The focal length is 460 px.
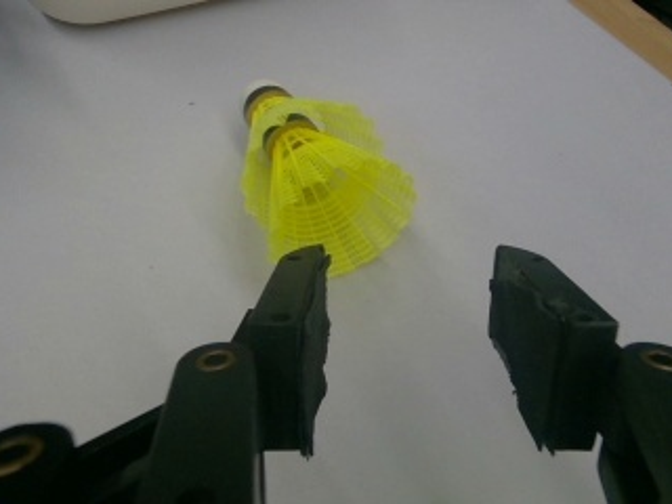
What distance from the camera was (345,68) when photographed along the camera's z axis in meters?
0.276

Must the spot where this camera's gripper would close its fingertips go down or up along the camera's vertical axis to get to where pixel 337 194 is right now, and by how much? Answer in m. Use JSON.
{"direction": "up", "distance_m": 0.033}

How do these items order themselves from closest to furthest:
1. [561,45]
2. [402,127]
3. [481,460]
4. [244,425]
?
[244,425], [481,460], [402,127], [561,45]

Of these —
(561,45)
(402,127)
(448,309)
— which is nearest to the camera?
(448,309)

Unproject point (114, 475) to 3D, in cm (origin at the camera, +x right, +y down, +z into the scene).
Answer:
(-3.0, 3.0, 6.4)

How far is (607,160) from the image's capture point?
25.9cm

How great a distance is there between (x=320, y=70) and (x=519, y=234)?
0.150 m

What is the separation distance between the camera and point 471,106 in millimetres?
271

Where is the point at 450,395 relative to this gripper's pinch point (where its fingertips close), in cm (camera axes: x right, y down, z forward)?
(3.0, 5.3, 7.3)

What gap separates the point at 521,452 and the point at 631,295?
10.1cm

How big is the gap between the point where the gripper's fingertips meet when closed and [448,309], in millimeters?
100

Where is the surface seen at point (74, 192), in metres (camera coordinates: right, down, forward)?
(-0.119, -0.027, 0.218)

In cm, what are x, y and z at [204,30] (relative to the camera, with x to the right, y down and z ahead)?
(-7.8, -13.4, 28.0)

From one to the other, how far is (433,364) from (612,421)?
0.413 feet

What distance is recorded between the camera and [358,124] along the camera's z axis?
0.625ft

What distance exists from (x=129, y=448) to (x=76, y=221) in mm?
173

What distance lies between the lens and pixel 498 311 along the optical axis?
9.5 centimetres

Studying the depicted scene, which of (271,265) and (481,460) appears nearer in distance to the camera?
(481,460)

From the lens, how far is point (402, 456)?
0.172m

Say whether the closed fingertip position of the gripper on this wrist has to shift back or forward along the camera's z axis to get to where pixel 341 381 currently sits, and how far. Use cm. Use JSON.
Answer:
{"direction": "forward", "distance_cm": 7.3}

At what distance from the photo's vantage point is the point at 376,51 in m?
0.286

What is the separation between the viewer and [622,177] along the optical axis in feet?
0.830

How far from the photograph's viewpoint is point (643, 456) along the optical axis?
0.176 feet

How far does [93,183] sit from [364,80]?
0.157 metres

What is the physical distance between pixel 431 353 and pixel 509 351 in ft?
0.347

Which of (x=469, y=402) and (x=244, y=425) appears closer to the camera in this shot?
(x=244, y=425)
